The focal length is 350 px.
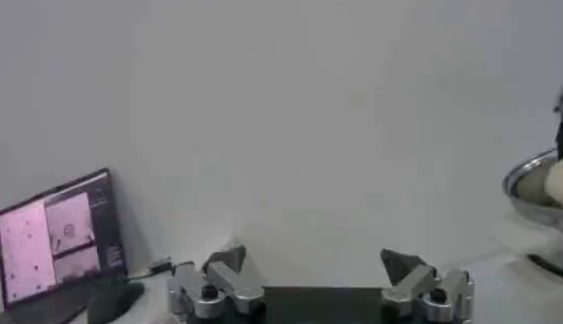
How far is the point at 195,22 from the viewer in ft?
2.505

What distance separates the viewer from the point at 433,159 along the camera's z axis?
0.680 m

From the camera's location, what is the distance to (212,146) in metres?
0.787

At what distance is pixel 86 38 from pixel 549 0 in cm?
95.2

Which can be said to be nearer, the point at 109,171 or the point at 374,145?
the point at 374,145

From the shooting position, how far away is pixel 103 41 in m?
0.821

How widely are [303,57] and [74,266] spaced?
2.335ft

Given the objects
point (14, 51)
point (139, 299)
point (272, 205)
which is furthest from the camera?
point (14, 51)

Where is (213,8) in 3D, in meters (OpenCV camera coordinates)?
(-0.143, -0.325, 0.751)

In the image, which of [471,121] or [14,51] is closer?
[471,121]

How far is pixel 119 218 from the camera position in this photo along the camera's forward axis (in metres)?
0.860

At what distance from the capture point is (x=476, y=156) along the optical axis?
0.661 metres

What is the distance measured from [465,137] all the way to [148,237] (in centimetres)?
74.3

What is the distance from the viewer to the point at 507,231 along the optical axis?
357 mm

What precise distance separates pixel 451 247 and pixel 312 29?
20.82 inches

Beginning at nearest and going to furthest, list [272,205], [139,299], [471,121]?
[139,299] → [471,121] → [272,205]

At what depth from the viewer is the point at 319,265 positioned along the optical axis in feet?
2.506

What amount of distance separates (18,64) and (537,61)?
1143mm

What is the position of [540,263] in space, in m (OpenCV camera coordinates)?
(0.279, 0.109, 0.357)

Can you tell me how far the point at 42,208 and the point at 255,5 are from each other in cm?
71.3

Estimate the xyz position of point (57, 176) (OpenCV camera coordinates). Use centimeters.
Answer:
(-56.0, 3.7, 89.1)

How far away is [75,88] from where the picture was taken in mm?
852

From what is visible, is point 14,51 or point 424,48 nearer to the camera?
point 424,48
